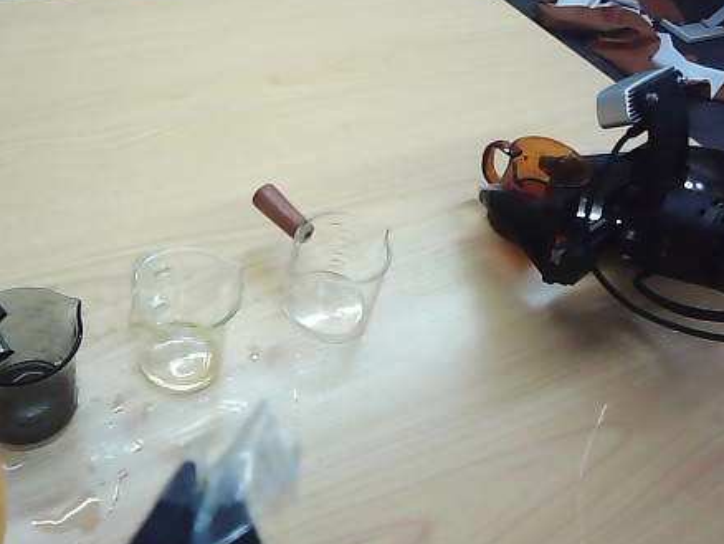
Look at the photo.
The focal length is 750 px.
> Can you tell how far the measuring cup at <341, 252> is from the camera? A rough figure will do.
approx. 53 cm
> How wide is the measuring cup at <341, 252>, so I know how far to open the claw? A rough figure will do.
approx. 6 cm
